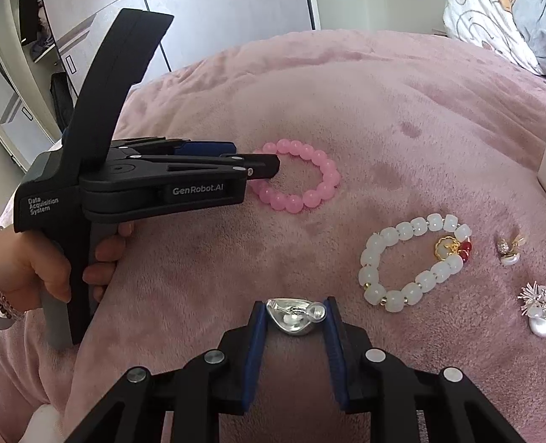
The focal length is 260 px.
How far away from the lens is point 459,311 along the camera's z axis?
94mm

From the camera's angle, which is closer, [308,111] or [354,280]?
[354,280]

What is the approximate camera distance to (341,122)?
217 millimetres

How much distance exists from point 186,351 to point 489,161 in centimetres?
25.9

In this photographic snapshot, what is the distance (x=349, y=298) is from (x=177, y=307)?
0.090 meters

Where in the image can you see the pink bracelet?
(300, 182)

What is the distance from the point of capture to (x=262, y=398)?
90 mm

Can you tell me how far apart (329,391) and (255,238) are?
0.305ft

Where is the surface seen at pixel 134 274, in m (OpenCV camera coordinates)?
(-0.090, 0.032, 0.149)

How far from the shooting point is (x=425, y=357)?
0.281ft

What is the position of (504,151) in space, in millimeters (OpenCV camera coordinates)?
(224, -76, 173)

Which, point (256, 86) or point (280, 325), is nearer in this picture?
point (280, 325)

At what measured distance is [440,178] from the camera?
153mm

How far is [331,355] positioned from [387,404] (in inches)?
1.36

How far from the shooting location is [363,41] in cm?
39.2

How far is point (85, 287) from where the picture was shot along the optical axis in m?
0.131

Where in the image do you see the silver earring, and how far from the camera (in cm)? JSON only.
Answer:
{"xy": [293, 317], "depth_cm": 10.8}

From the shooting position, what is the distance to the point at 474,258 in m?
0.111

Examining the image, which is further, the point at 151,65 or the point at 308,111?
the point at 151,65
